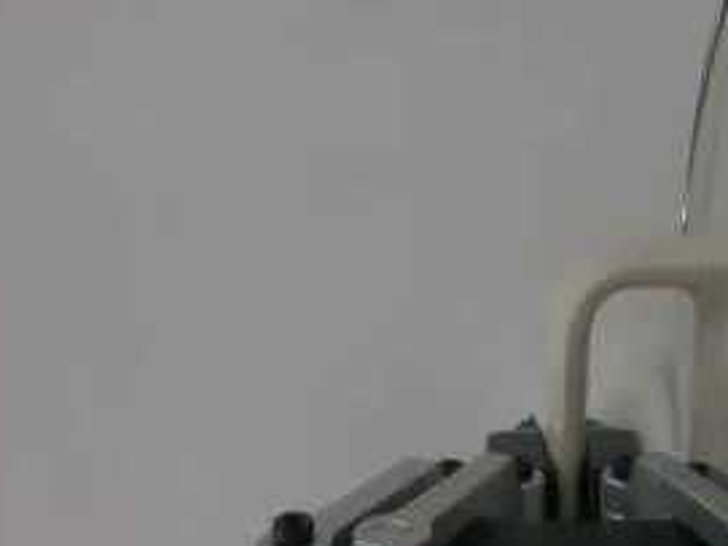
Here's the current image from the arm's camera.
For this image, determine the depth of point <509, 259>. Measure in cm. Roughly 60.5cm.
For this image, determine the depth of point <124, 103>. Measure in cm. Roughly 59.4cm.
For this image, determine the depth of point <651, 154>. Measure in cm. Roughly 54.0cm.
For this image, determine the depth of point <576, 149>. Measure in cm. Roughly 54.8cm.
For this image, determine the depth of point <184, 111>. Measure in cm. Roughly 58.9cm.
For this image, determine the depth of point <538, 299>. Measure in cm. Roughly 61.8cm.
